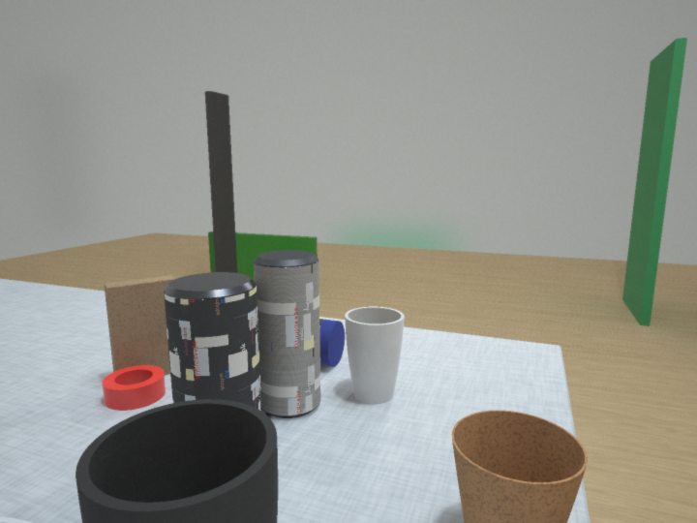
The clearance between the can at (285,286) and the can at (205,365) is 0.005 m.
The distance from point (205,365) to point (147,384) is 0.117 m.
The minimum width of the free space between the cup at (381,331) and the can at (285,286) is 0.024 m.
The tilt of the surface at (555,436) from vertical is 9°.
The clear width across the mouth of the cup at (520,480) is 0.064 m.
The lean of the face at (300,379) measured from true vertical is 0°.
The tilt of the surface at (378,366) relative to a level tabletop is 83°.
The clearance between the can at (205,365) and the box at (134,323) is 0.096 m.
